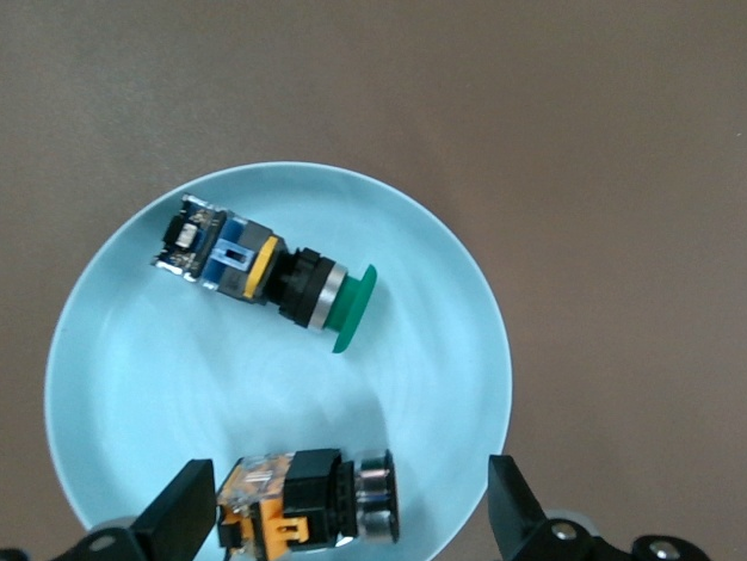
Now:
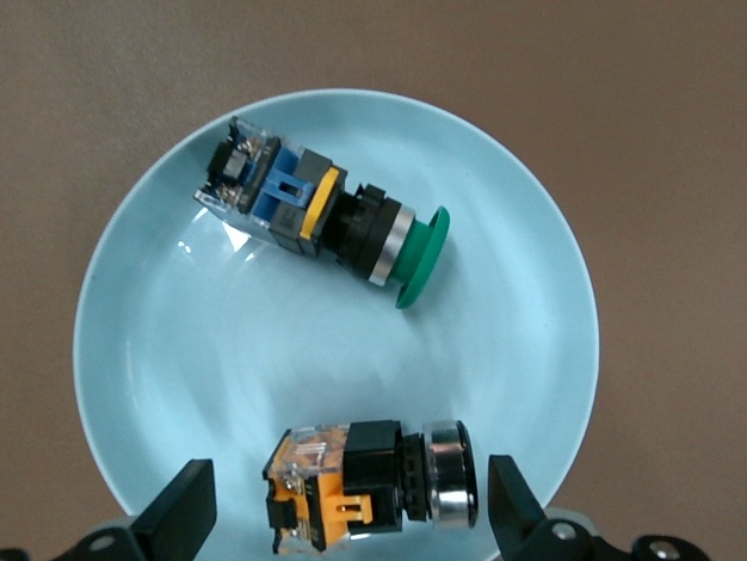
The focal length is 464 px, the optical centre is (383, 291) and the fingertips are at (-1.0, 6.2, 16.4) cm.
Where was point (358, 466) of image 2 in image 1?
[296, 492]
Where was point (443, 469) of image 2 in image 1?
[369, 493]
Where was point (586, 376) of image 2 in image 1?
[502, 406]
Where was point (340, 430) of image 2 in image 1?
[286, 458]
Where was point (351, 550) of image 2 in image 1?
out of view
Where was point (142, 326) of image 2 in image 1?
[109, 369]
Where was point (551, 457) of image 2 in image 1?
[474, 478]
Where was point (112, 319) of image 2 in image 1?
[81, 364]
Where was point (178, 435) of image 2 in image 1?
[141, 464]
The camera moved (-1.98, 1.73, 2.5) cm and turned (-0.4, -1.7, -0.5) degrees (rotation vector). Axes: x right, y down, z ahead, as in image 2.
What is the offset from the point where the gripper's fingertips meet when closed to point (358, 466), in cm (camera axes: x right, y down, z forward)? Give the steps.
In image 1: (296, 492)
Lens distortion: small
With the camera's turn undone = (296, 492) rotated by (0.4, 1.7, 0.5) degrees = (309, 486)
Disparity in x = 309 − 358 = -49 px
Pixels from centre = 309 − 383 = -74 px
Depth = (focal length × move right − pixels from centre × move ahead) ÷ disparity = (464 × (-1.98) − (-74) × 2.5) ÷ (-49) = (-918.72 − (-185)) ÷ (-49) = -733.72 ÷ (-49) = 15.0 cm
Right of the camera = (x − centre x) × depth ÷ focal length = (358 − 383) × 15.0 ÷ 464 = -0.8 cm
Down from the camera = (y − centre y) × depth ÷ focal length = (466 − 291) × 15.0 ÷ 464 = 5.7 cm
From the fingertips = (right, down, depth) − fingertips = (-0.8, 5.7, 15.0) − (-1.0, 6.2, 16.4) = (0.2, -0.5, -1.4) cm
Between the fingers? yes
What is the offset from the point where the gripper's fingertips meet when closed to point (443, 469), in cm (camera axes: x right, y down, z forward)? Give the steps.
In image 1: (369, 493)
Lens distortion: small
With the camera's turn undone = (369, 493) rotated by (0.4, 1.7, 0.5) degrees = (381, 489)
Disparity in x = 381 − 443 = -62 px
Pixels from centre = 381 − 383 = -2 px
Depth = (focal length × move right − pixels from centre × move ahead) ÷ disparity = (464 × (-1.98) − (-2) × 2.5) ÷ (-62) = (-918.72 − (-5)) ÷ (-62) = -913.72 ÷ (-62) = 14.7 cm
Right of the camera = (x − centre x) × depth ÷ focal length = (443 − 383) × 14.7 ÷ 464 = 1.9 cm
Down from the camera = (y − centre y) × depth ÷ focal length = (469 − 291) × 14.7 ÷ 464 = 5.6 cm
From the fingertips = (right, down, depth) − fingertips = (1.9, 5.6, 14.7) − (-1.0, 6.2, 16.4) = (2.9, -0.6, -1.7) cm
Between the fingers? maybe
